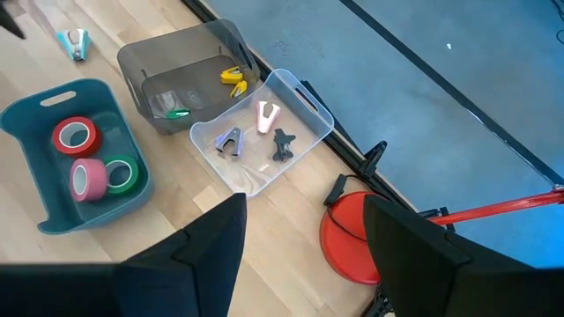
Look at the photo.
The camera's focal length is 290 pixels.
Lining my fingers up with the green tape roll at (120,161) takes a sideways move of 25.8 centimetres to the left.
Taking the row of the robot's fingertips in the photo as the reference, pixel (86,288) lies below it.
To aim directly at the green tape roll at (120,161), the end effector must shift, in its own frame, down.
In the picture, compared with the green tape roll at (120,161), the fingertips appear lower.
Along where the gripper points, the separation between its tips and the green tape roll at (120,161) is 31.2 centimetres.
